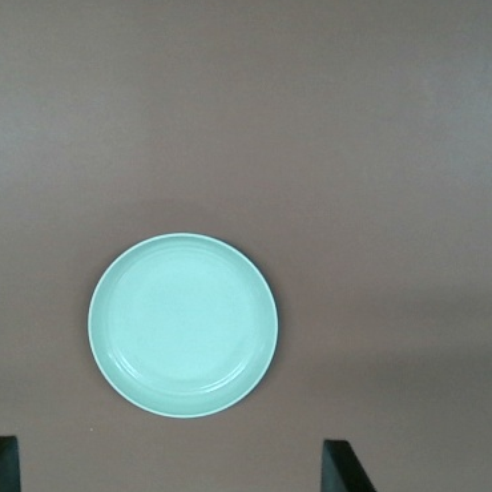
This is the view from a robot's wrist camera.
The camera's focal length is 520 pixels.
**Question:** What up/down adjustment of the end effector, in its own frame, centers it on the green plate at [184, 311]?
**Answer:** 37 millimetres down

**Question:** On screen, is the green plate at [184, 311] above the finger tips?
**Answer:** yes

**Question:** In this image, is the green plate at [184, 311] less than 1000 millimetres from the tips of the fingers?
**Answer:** yes

